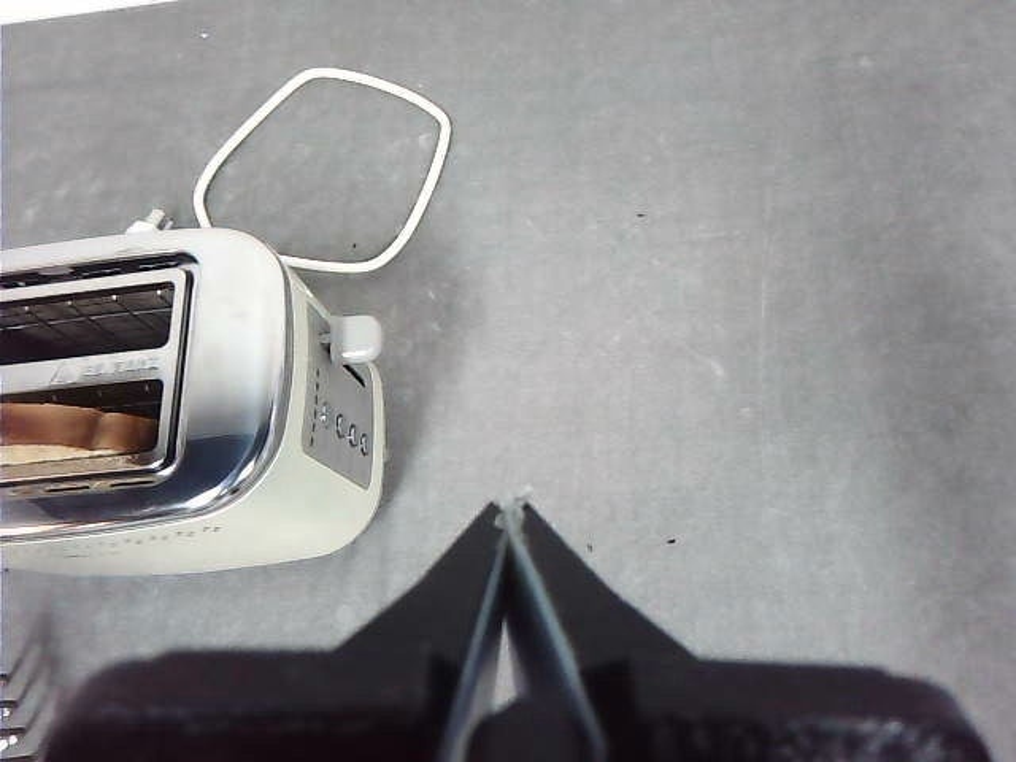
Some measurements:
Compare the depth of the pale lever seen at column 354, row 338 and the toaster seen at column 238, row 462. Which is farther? pale lever
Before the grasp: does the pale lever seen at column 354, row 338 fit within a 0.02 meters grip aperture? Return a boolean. false
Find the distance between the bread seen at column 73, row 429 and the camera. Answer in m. 0.308
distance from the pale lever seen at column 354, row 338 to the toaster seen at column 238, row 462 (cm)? 9.4
